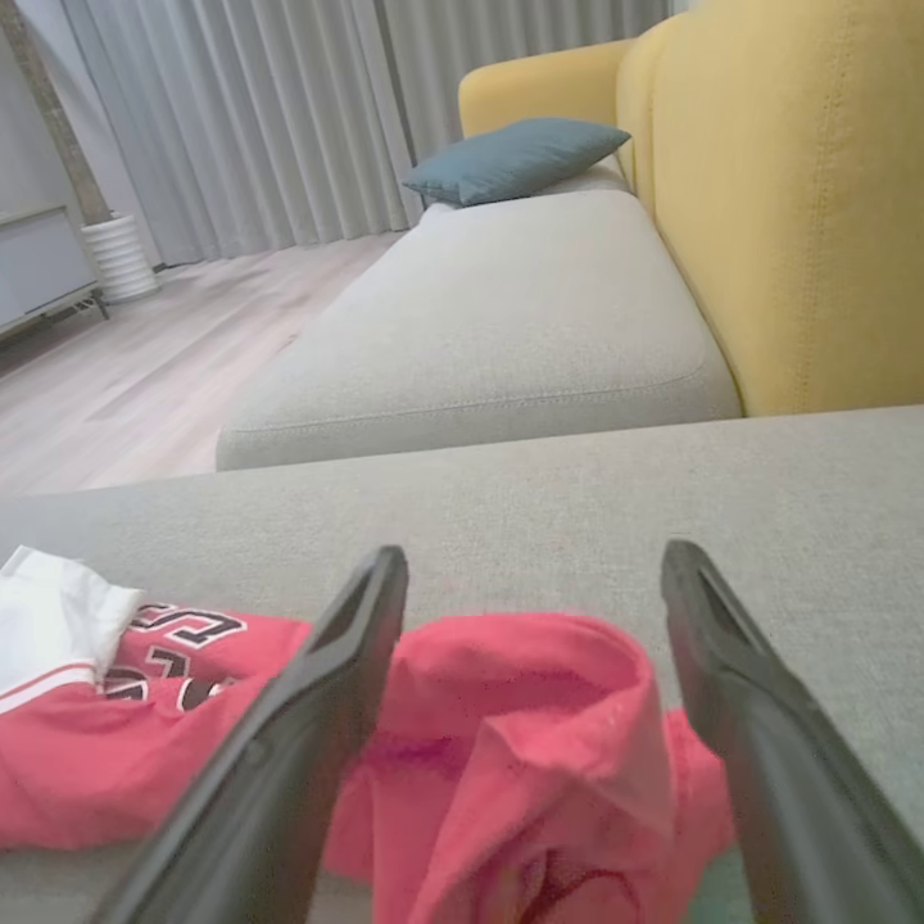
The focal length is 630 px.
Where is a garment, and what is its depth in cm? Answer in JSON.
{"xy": [531, 800], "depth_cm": 13.2}
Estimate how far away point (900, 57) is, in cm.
39.8
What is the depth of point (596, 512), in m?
0.35
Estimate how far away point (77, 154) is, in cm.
288.7
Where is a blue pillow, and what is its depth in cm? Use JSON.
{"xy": [503, 164], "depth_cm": 154.4}
